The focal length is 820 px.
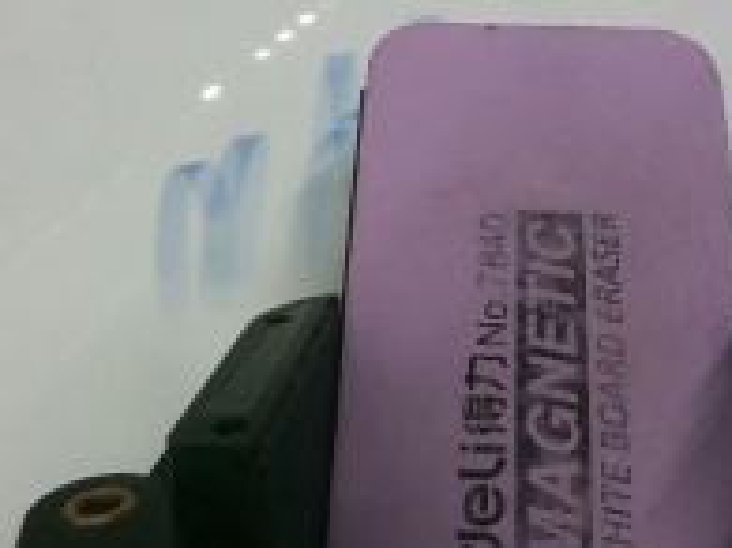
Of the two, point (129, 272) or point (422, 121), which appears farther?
point (129, 272)

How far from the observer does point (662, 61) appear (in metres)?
0.101

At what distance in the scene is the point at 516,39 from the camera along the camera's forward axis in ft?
0.344

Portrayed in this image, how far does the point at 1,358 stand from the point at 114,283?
0.074ft

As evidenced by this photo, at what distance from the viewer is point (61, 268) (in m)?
0.154

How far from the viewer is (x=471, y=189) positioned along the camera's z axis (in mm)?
96

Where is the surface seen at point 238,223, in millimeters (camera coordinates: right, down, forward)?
(-22, -9, 152)

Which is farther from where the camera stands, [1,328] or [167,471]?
[1,328]

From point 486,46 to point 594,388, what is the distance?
0.154 feet

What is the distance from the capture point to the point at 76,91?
173mm

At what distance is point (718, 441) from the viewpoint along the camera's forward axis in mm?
80

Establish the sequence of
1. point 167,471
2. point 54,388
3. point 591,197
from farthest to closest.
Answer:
point 54,388, point 591,197, point 167,471

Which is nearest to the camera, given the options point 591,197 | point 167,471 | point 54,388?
point 167,471

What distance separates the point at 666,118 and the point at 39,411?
110 millimetres

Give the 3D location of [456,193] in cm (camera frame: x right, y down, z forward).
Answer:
(1.1, -0.9, 9.6)

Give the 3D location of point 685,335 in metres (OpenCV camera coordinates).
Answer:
(0.035, 0.007, 0.085)

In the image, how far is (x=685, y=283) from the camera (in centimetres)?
8.8

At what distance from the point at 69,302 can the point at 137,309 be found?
1.3cm

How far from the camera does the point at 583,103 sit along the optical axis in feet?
0.326

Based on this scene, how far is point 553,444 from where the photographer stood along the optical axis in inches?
3.20

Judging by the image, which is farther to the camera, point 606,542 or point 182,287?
point 182,287

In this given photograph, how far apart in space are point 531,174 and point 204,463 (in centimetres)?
5.0

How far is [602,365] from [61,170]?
11.8 cm
